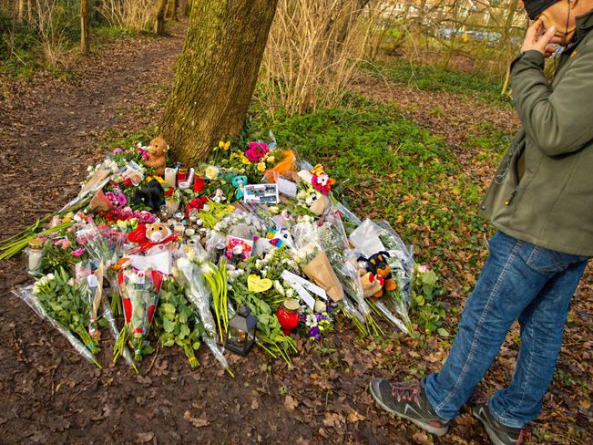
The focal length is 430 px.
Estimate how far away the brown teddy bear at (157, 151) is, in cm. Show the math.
Opposite edges: (158, 136), (155, 169)
Actual size ≈ 27.8 cm
Size in the image = √((158 − 155)² + (169 − 136)²) = 33 px
Depth = focal length × actual size ÷ size in the image = 430 × 27.8 ÷ 33 = 362.2 cm
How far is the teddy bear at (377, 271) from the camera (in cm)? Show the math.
Opposite edges: (372, 254), (381, 296)
Actual size ≈ 29.5 cm
Size in the image = √((381 − 372)² + (296 − 254)²) = 43 px
Depth = focal length × actual size ÷ size in the image = 430 × 29.5 ÷ 43 = 295.0 cm
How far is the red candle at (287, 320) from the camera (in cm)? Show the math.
Opposite edges: (288, 308), (288, 335)
Actual size ≈ 16.1 cm
Size in the image = 335 − 308 = 27 px
Depth = focal length × actual size ÷ size in the image = 430 × 16.1 ÷ 27 = 256.4 cm
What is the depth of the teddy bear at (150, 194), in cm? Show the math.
Opposite edges: (154, 179), (154, 213)
Actual size ≈ 25.9 cm
Size in the image = 213 − 179 = 34 px
Depth = focal length × actual size ÷ size in the image = 430 × 25.9 ÷ 34 = 327.6 cm
